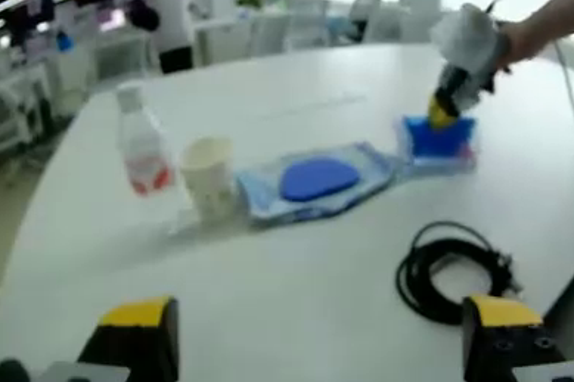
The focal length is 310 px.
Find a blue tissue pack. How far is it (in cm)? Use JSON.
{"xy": [437, 139], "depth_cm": 44.5}
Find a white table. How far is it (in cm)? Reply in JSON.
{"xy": [275, 280], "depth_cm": 28.7}
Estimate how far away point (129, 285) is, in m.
0.269
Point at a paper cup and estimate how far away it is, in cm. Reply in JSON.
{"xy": [207, 177], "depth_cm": 32.0}
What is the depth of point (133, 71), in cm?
188.9
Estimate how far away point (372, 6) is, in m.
2.678
